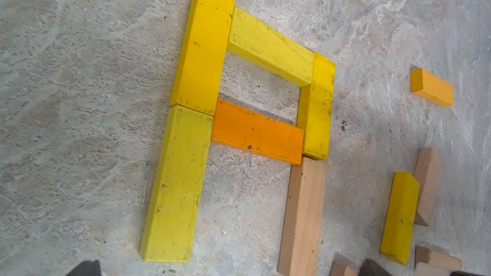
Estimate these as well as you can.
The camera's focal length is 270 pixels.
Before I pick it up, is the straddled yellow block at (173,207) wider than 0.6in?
Yes

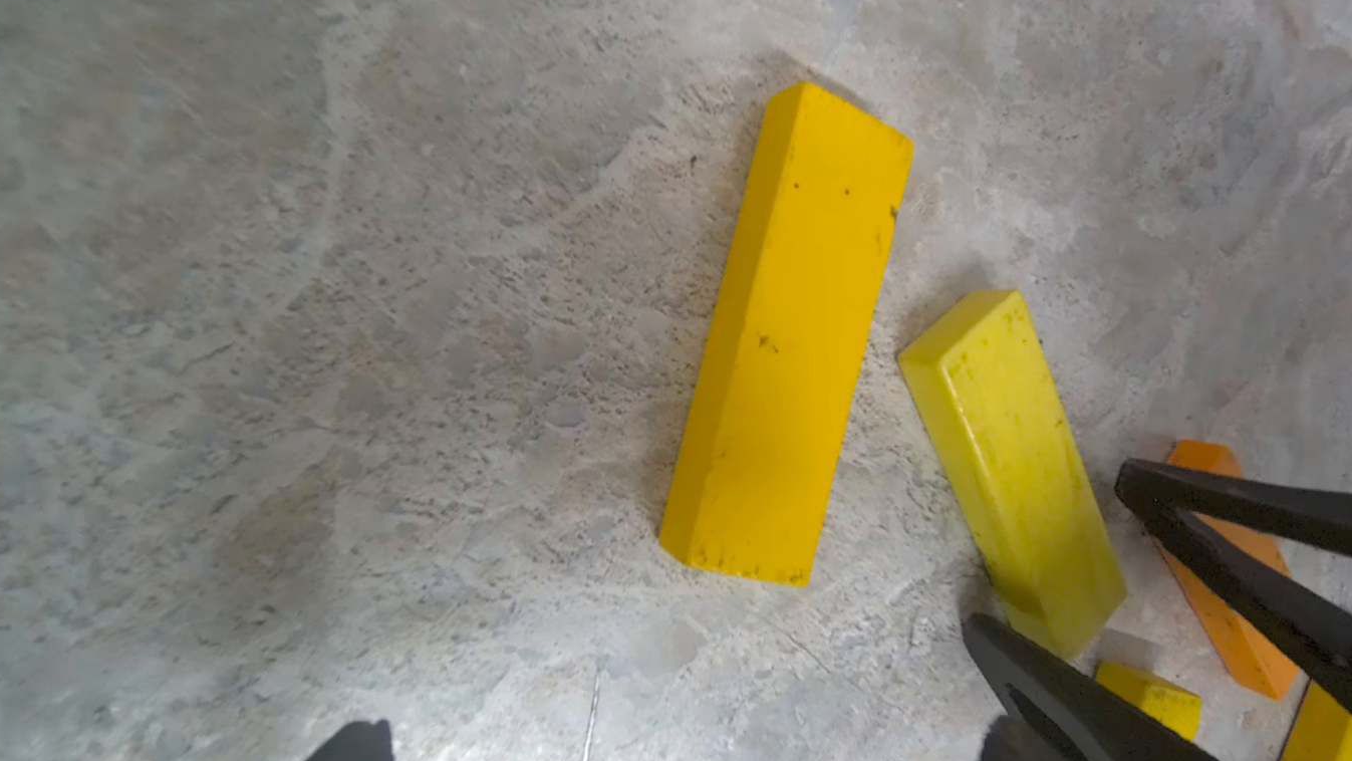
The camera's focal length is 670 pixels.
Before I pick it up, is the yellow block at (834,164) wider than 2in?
No

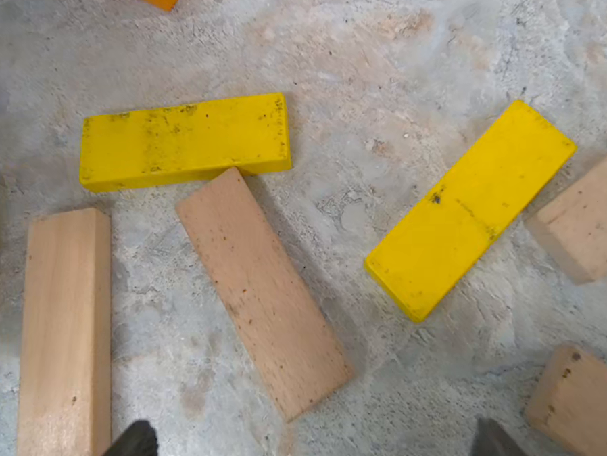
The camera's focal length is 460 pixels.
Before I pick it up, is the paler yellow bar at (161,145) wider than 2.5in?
No

